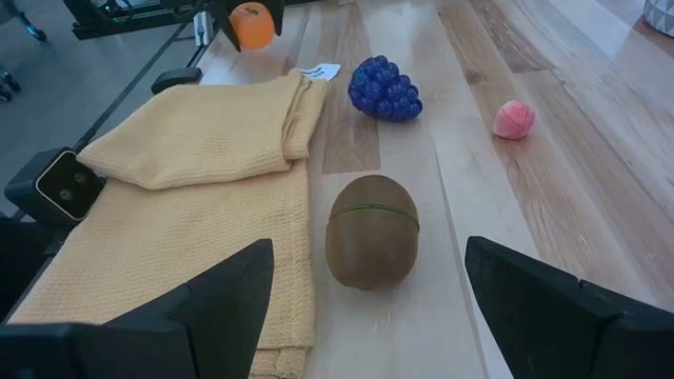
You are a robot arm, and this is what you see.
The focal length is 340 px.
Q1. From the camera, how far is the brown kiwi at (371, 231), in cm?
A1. Close to 17.3 centimetres.

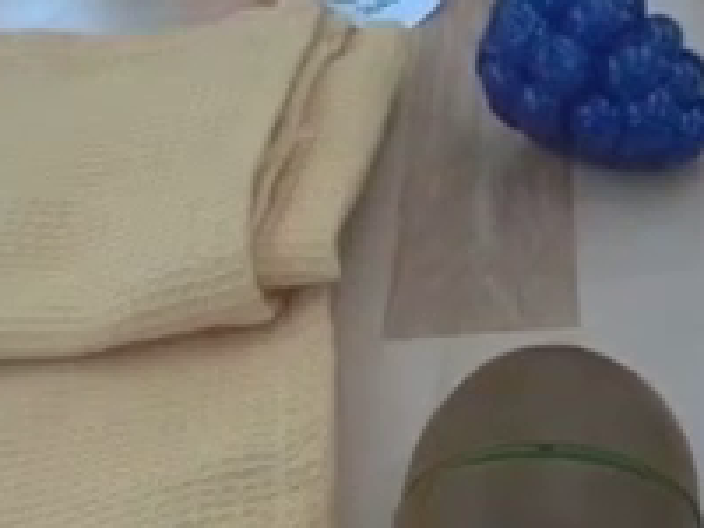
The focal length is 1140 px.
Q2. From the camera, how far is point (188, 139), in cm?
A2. Close to 30.3 centimetres.

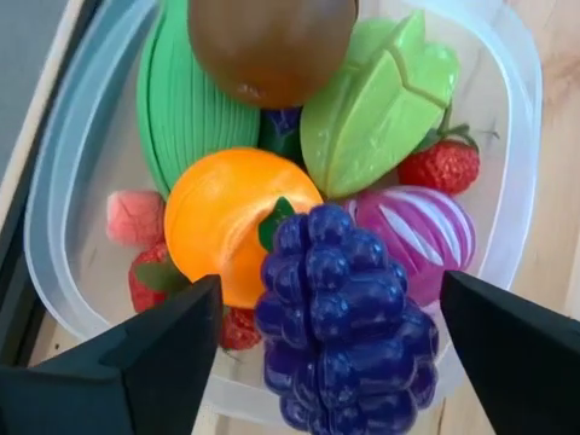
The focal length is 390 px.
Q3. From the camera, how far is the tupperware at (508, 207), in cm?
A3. Close to 13.3 centimetres.

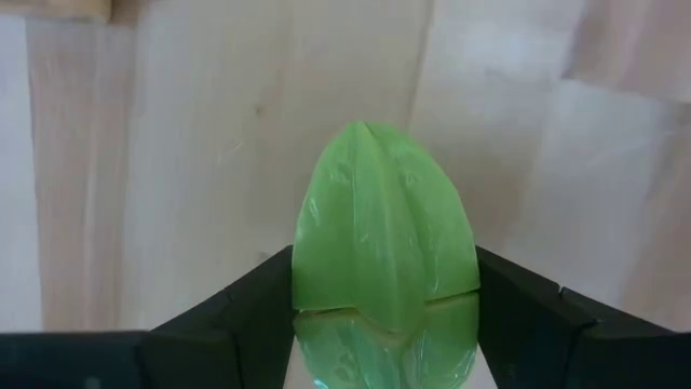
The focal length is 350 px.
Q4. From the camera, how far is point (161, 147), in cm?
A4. Close to 12.4 centimetres.

